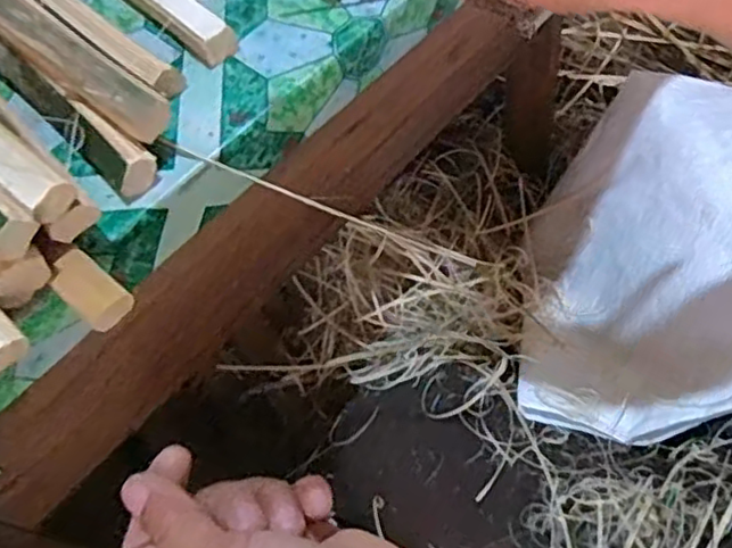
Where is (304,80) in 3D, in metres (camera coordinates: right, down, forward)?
(-0.031, -0.107, 0.399)

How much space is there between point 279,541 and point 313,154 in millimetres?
242

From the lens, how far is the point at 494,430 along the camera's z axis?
0.480 meters

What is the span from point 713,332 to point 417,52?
28.3 centimetres

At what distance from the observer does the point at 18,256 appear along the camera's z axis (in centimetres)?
32.7

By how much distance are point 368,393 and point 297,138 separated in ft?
0.701

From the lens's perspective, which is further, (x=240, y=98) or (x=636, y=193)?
(x=636, y=193)

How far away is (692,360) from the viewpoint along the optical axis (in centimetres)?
48.0

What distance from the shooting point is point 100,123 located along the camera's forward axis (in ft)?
1.232

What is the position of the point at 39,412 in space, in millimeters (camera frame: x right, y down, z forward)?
(-162, 69, 410)

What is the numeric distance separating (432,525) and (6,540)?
0.237 m

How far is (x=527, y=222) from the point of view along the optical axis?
0.700 m

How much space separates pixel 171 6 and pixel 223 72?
0.047m

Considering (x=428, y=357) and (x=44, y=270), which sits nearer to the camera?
(x=44, y=270)

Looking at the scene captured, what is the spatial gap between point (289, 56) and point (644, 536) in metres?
0.340

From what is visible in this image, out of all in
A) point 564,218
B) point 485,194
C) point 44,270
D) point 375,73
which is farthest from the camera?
point 485,194

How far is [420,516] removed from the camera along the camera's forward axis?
1.560 feet

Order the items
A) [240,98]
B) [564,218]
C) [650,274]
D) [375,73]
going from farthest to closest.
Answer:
[564,218] > [650,274] > [375,73] > [240,98]

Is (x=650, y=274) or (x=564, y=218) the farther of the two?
(x=564, y=218)

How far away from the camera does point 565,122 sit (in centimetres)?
81.5

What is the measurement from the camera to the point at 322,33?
0.413m

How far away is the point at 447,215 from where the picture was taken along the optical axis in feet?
2.369

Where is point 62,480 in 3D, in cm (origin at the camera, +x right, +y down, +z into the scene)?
(-16.9, 11.7, 45.8)
